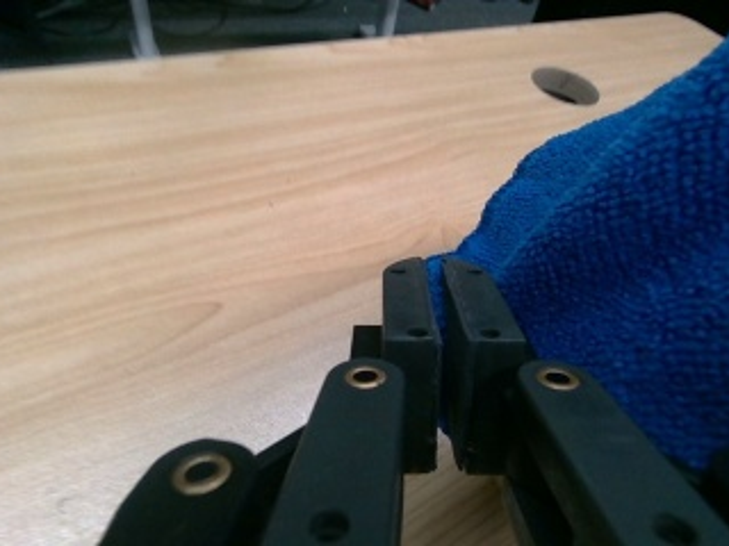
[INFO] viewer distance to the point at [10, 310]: 17 centimeters.
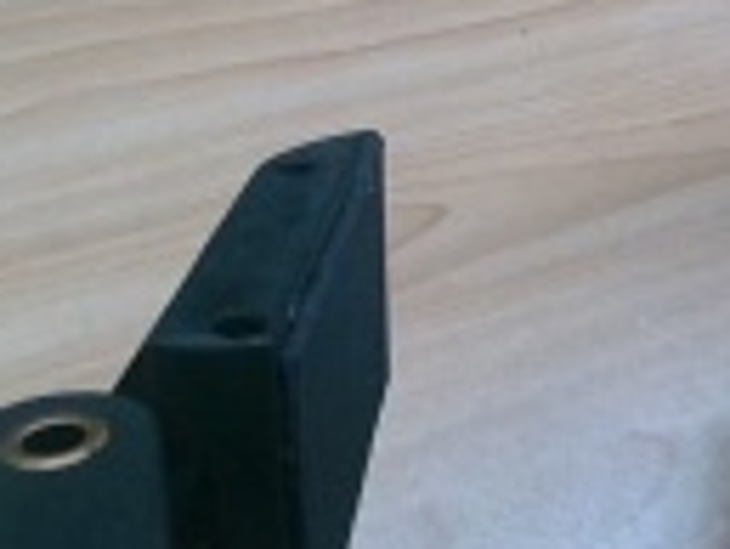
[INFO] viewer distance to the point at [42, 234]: 24 centimeters.
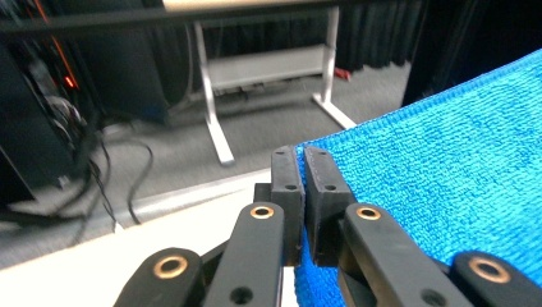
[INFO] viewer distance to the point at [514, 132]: 17 centimeters.
